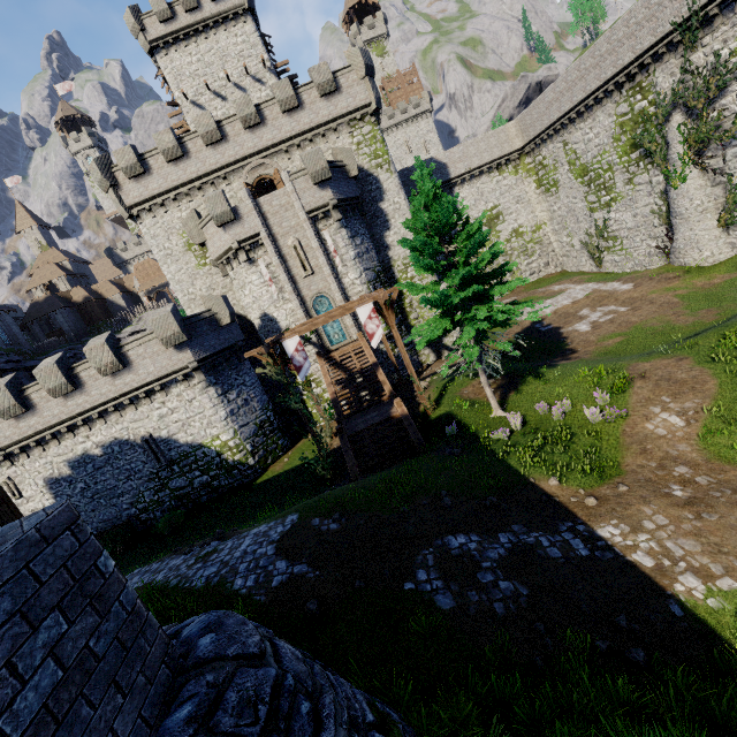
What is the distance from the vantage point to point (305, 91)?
87.8ft

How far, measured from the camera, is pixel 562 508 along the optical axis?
10398mm

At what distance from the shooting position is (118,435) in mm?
22719

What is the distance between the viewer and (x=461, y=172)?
121 ft

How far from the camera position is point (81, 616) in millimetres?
2801

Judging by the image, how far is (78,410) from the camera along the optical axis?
21703 mm

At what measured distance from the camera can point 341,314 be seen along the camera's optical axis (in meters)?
17.4

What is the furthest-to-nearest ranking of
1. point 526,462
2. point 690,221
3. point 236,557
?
point 690,221 → point 526,462 → point 236,557

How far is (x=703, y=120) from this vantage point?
21.4 meters

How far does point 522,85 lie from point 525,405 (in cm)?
7519

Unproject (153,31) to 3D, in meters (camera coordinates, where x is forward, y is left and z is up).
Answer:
(33.88, 19.74, 30.96)

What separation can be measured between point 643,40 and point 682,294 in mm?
15661

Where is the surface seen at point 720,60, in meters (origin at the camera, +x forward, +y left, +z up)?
(19.84, -18.94, 16.59)

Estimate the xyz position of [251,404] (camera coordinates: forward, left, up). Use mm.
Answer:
(24766, 7855, -2438)

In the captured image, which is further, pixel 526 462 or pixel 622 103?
pixel 622 103

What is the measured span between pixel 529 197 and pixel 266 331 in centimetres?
3065

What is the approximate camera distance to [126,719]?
2.79m

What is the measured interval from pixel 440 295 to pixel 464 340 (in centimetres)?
246

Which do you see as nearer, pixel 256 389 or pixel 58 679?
pixel 58 679

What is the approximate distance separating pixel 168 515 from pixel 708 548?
80.6ft

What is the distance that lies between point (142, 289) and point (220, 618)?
236 feet

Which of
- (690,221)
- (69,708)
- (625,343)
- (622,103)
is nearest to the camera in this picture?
(69,708)

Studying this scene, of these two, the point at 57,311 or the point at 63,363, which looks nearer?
the point at 63,363
